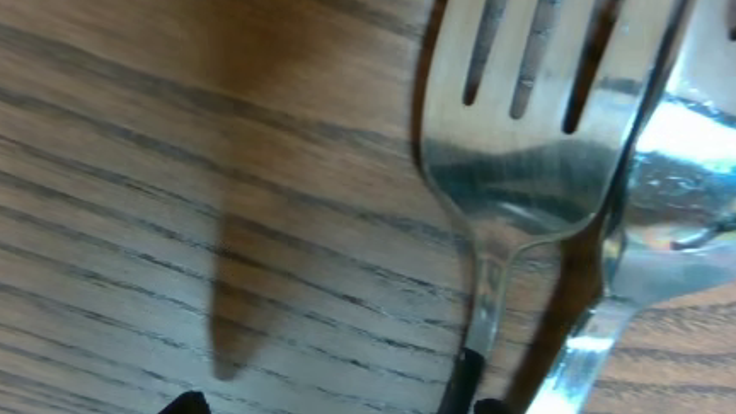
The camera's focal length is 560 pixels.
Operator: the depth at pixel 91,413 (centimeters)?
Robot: I'd estimate 10.6 centimetres.
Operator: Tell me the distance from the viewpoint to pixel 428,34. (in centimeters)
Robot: 7.6 centimetres or so.
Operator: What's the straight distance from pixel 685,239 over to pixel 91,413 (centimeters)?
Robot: It's about 10.9 centimetres.
